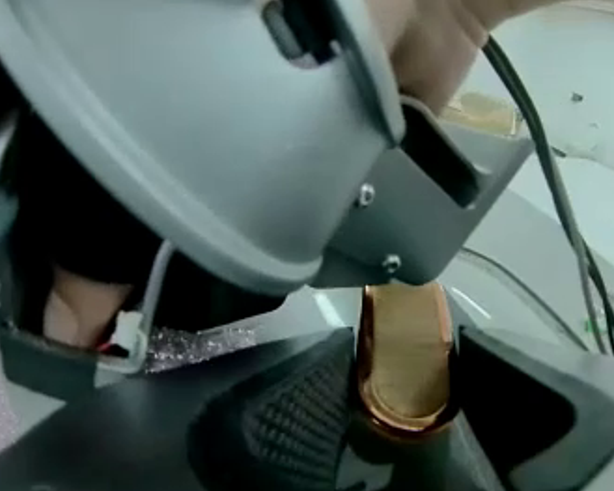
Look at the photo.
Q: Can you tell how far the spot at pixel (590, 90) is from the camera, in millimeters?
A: Approximately 2273 mm.
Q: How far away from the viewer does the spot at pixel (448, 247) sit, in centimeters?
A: 8.8 cm or so.
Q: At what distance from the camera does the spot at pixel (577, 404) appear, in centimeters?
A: It's 3.0 cm away.
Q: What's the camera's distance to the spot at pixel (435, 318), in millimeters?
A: About 83 mm from the camera.
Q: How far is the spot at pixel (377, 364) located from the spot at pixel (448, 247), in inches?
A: I'd say 1.8 in.
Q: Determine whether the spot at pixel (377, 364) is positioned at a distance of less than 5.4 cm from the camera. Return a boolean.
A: false
